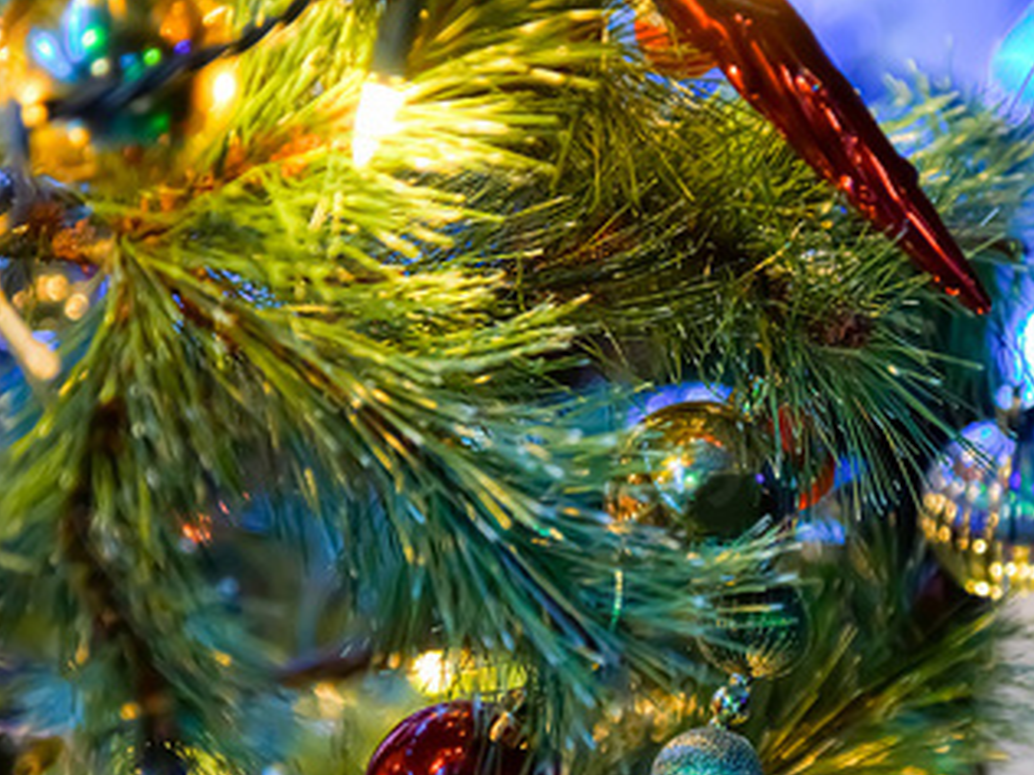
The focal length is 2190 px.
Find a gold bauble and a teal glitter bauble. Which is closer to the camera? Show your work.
Gold bauble: pixel (695, 475), depth ~ 65.9 cm
Teal glitter bauble: pixel (1009, 508), depth ~ 77.9 cm
Comparison: 65.9 < 77.9
Answer: gold bauble
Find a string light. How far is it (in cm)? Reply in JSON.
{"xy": [384, 80], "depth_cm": 58.6}
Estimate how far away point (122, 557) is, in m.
0.53
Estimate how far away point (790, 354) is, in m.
0.69
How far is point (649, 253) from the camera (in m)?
0.68
